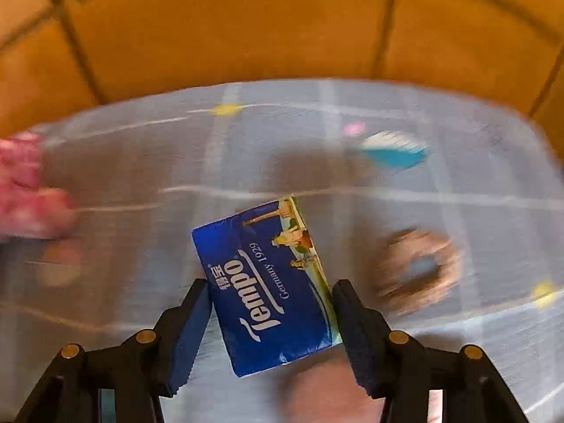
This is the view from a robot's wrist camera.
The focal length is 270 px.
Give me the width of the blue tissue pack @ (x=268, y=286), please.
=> 0.049m
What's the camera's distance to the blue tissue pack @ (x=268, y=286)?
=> That's 0.111m.
